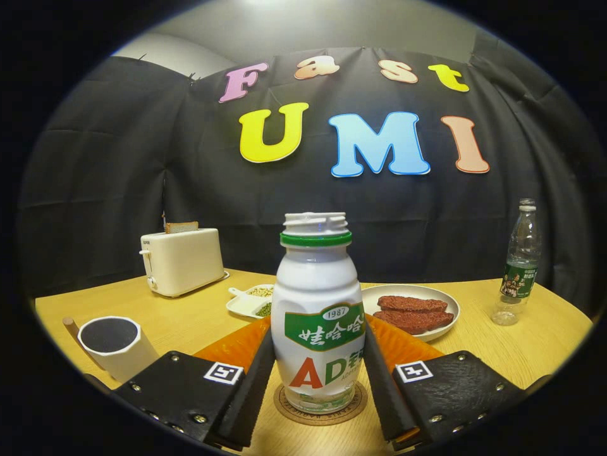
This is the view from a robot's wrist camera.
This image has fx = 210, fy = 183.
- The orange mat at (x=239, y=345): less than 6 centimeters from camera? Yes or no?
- No
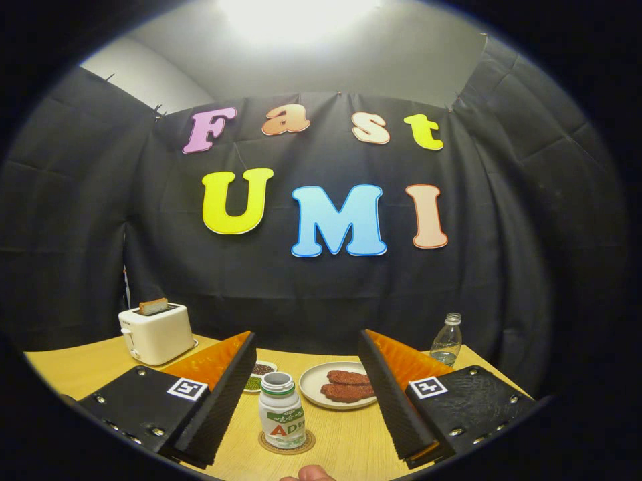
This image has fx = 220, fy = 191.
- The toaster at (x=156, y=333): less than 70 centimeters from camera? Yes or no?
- Yes
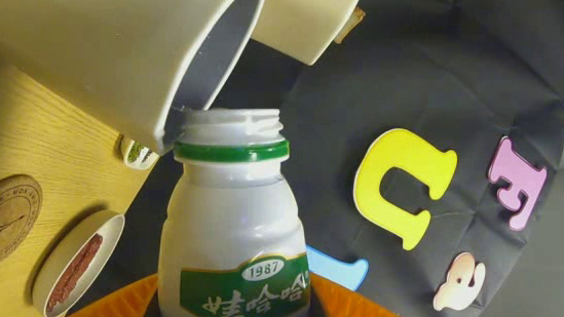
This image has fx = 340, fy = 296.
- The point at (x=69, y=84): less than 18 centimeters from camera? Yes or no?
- Yes
